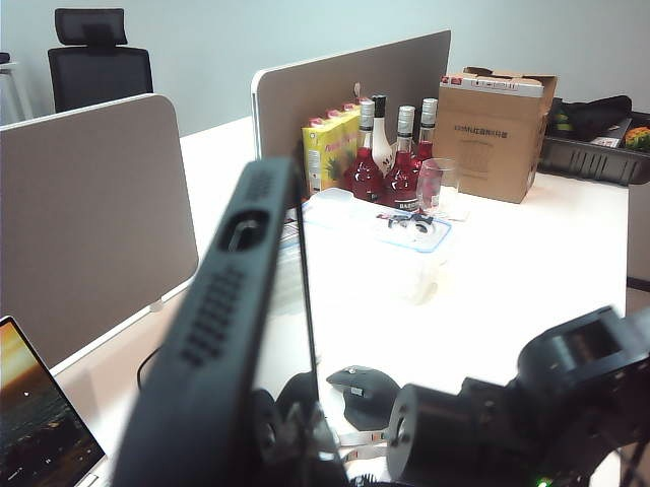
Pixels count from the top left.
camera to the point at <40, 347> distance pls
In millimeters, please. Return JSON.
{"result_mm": 619}
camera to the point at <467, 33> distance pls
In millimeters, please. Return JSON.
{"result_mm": 2035}
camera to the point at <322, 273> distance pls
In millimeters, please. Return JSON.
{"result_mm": 873}
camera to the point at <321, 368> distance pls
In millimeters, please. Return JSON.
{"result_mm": 677}
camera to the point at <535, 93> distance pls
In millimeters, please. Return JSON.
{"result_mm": 1077}
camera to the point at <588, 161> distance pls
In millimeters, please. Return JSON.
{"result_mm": 1338}
